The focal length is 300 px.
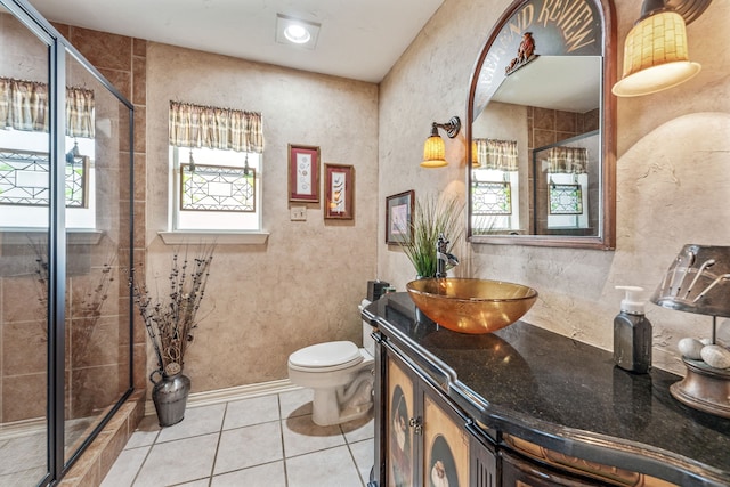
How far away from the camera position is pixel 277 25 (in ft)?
6.14

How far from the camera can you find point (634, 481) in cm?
47

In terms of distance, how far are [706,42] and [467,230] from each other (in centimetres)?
90

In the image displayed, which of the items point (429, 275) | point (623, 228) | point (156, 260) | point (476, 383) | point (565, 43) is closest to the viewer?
point (476, 383)

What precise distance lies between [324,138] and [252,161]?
61 cm

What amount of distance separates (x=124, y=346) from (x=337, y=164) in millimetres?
2004

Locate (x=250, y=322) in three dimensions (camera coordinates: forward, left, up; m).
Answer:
(2.29, 0.89, -0.61)

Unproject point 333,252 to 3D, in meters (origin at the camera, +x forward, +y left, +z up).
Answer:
(2.50, 0.27, -0.08)

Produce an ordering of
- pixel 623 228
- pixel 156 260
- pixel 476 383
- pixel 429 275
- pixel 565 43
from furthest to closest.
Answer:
pixel 156 260 → pixel 429 275 → pixel 565 43 → pixel 623 228 → pixel 476 383

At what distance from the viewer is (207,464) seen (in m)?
1.59

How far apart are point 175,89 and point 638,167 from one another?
2.63m

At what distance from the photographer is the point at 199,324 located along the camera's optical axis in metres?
2.17

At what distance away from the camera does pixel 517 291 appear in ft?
3.54

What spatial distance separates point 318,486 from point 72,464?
1.15 metres

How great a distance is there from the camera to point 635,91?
0.74m

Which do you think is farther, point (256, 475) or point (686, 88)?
point (256, 475)

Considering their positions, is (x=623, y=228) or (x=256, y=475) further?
(x=256, y=475)

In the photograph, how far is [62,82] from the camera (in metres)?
1.42

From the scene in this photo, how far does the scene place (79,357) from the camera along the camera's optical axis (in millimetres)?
1675

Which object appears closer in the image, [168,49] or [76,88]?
[76,88]

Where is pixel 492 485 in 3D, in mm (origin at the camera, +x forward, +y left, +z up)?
(617, -266, -505)

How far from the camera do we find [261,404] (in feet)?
7.14

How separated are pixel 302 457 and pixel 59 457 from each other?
1.09 m
